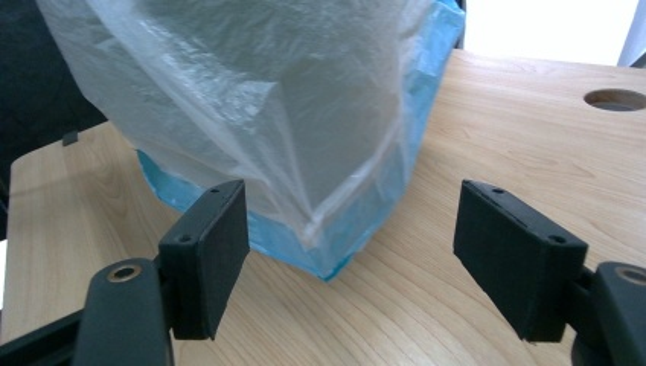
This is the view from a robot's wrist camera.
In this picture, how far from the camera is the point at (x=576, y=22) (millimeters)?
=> roughly 1382 mm
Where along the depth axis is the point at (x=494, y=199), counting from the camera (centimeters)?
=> roughly 8 cm
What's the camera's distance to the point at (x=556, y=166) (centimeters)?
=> roughly 26 cm
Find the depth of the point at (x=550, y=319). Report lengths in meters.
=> roughly 0.07 m
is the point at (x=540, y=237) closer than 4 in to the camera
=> yes
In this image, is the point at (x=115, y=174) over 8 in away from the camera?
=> yes
